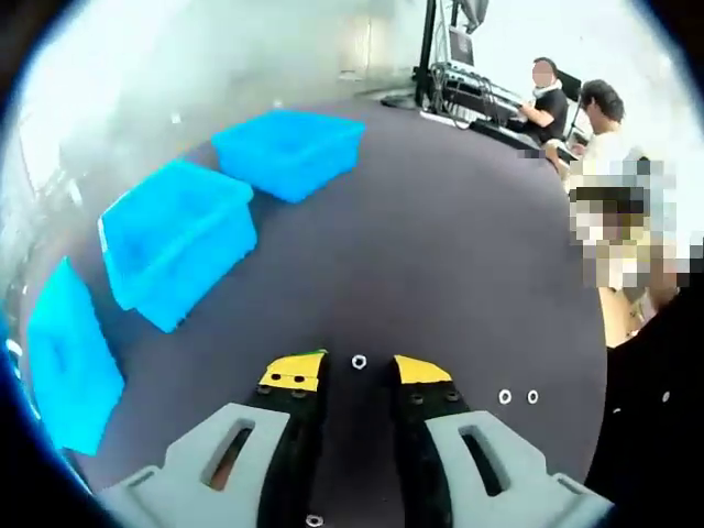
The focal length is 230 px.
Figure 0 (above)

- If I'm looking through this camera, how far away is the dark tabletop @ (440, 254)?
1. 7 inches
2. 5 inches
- 1
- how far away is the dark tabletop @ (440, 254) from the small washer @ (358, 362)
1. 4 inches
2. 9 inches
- 1
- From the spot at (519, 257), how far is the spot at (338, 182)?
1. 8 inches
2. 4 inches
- 1
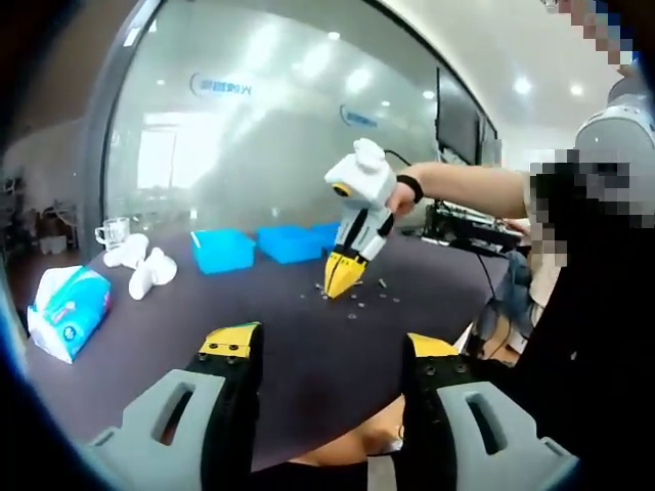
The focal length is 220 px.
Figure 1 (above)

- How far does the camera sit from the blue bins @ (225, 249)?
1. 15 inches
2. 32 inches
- 1
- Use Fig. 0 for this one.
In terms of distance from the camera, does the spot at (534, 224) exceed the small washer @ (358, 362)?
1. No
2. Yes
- 2
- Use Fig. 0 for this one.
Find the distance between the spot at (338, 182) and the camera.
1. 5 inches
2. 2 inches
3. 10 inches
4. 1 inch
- 3
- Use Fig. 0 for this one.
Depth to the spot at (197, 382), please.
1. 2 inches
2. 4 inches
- 2
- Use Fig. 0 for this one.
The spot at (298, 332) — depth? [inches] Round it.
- 5 inches
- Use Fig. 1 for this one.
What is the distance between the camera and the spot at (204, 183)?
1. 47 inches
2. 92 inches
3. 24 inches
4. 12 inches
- 3
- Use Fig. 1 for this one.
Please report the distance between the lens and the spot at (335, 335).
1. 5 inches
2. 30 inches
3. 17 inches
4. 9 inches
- 4
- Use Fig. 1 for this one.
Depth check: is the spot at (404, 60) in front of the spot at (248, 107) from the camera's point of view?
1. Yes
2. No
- 2
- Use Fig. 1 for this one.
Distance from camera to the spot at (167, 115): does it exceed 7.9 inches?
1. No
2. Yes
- 2
